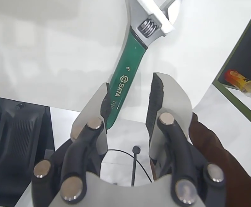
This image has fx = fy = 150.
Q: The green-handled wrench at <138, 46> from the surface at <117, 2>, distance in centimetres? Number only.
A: 4
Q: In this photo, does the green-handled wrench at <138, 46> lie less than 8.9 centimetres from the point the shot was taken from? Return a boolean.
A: False
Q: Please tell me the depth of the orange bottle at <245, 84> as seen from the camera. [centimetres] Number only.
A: 62
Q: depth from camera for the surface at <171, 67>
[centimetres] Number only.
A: 14
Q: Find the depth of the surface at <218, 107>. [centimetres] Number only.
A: 100
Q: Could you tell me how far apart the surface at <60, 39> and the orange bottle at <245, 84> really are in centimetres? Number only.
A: 77
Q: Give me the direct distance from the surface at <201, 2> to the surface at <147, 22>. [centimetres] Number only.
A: 5
